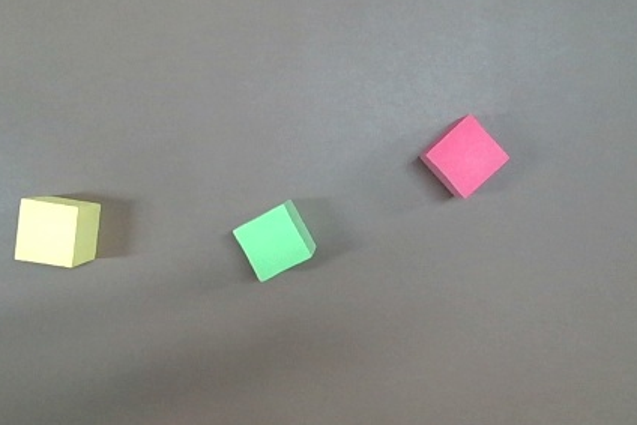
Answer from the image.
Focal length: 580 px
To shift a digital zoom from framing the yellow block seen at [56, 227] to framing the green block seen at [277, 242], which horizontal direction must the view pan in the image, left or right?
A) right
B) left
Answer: A
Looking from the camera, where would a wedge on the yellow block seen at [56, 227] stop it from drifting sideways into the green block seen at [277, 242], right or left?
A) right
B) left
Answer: A
